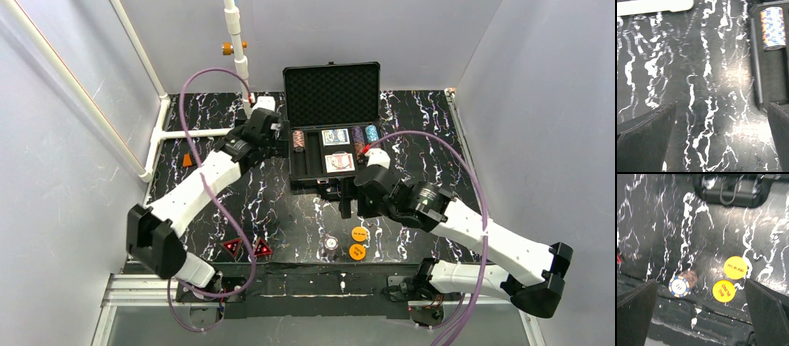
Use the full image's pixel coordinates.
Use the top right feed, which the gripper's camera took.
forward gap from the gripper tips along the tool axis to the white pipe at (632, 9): 26.0 cm
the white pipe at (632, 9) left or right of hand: left
